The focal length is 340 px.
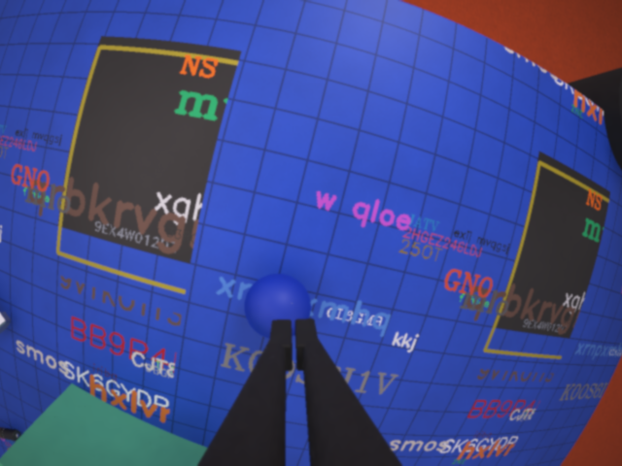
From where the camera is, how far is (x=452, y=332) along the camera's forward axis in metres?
0.18

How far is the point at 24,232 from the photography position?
0.15 metres

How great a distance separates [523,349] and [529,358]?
13mm

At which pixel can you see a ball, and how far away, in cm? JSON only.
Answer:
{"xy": [276, 302], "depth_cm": 14.0}

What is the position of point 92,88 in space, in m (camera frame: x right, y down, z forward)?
(-0.118, -0.080, 0.146)

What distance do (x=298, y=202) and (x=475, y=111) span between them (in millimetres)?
111

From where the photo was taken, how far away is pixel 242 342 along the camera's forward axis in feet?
0.57

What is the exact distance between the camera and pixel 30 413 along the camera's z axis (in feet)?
0.56

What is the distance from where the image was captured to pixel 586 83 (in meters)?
0.19

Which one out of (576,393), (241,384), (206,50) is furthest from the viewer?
(576,393)

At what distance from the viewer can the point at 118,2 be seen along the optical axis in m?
0.14

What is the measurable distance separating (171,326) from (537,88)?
260 mm

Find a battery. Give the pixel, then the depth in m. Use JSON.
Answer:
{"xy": [3, 433], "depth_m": 0.162}

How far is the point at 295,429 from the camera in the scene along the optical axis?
0.18 metres

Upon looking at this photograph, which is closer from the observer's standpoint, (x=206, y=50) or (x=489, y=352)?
(x=206, y=50)

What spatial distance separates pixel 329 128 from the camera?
0.528 ft

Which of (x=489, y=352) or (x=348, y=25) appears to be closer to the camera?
(x=348, y=25)

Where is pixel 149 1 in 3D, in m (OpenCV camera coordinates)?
(-0.087, -0.130, 0.142)

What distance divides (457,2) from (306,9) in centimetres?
117.2
